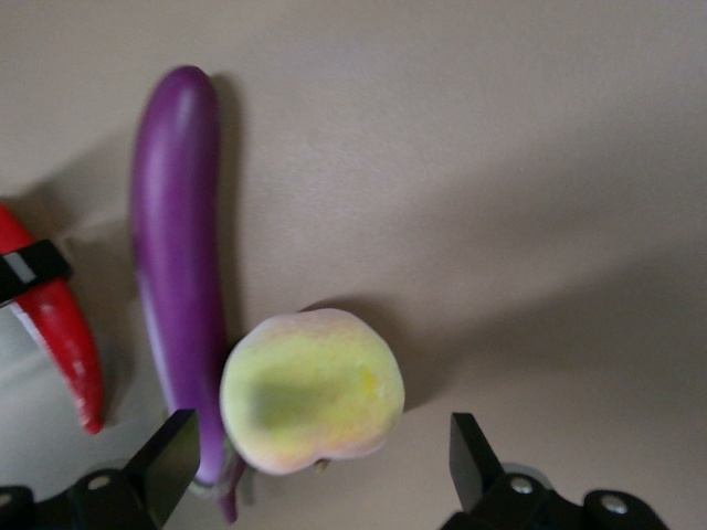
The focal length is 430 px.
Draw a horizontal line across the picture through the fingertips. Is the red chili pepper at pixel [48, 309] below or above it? above
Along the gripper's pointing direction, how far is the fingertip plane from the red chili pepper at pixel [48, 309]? 7.7 cm
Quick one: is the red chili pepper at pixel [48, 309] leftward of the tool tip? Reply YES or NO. YES
